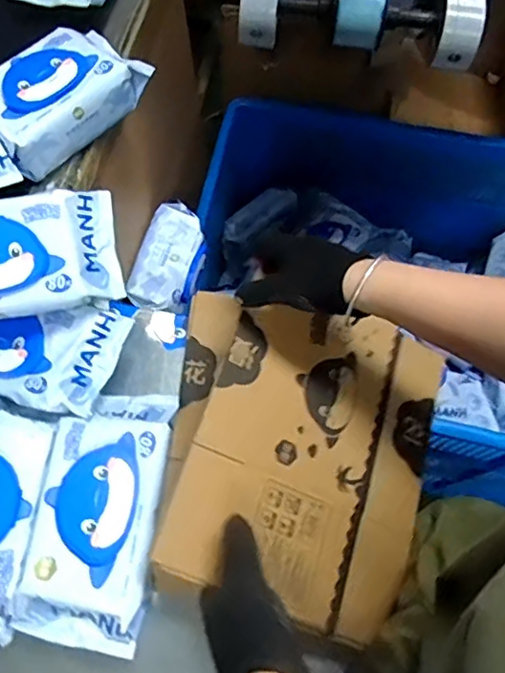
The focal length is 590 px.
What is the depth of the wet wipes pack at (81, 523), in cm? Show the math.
Endpoints: (119, 417), (69, 647)
Actual span ≈ 21.1 cm
Span in pixels = √((119 − 69)² + (647 − 417)²) = 235 px
Distance = focal length × actual span / span in pixels = 590 × 21.1 / 235 = 53.0 cm
